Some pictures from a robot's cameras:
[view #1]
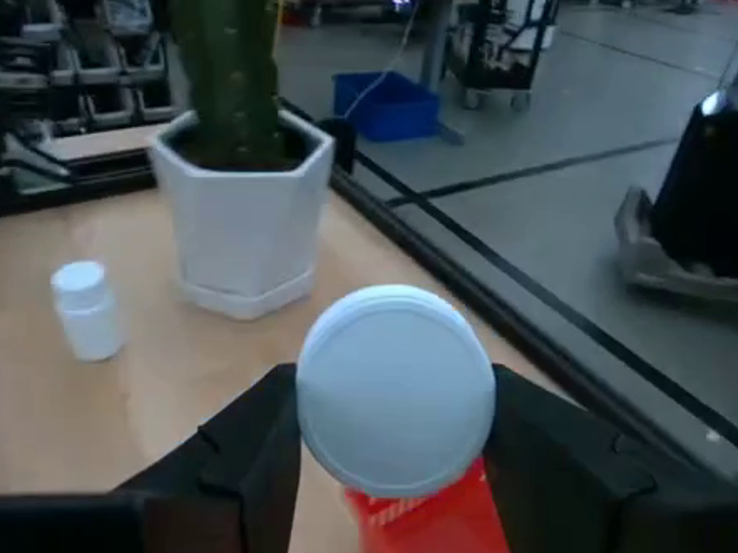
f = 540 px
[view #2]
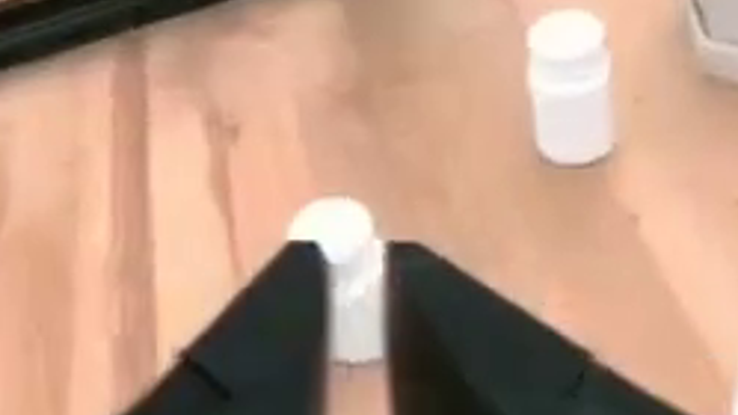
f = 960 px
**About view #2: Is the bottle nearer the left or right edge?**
Right.

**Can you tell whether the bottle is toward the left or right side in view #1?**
Left.

